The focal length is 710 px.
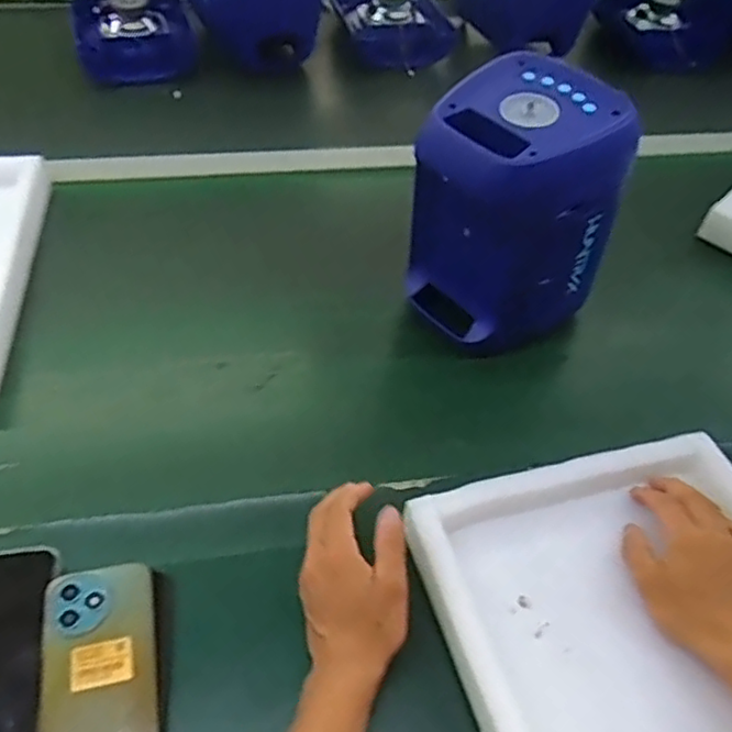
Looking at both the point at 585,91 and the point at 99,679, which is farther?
the point at 585,91

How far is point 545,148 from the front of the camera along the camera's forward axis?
624 mm

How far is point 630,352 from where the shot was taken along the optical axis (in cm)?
114.8

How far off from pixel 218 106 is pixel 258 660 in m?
1.059

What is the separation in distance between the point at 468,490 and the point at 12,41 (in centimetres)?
112.6

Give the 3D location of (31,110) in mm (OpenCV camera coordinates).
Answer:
(-596, -455, 1267)

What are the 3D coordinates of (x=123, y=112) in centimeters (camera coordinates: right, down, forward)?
(-44.5, -46.5, 130.7)

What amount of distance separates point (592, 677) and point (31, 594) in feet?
1.402

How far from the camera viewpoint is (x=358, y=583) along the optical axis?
0.507m

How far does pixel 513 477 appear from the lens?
590mm

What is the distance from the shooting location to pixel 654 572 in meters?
0.545

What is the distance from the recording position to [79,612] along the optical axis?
0.522m

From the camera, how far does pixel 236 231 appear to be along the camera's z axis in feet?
3.173

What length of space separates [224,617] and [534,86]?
565mm

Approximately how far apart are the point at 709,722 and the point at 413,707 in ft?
0.694

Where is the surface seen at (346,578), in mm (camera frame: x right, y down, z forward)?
(-14, 152, 510)

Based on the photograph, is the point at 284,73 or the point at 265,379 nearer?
the point at 265,379

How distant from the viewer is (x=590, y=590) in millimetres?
563

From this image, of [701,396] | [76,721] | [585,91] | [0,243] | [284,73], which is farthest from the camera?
[284,73]

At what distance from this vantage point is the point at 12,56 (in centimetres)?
121.3

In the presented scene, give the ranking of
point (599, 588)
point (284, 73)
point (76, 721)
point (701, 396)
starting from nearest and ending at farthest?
point (76, 721), point (599, 588), point (701, 396), point (284, 73)

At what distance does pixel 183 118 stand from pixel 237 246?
49.1 centimetres
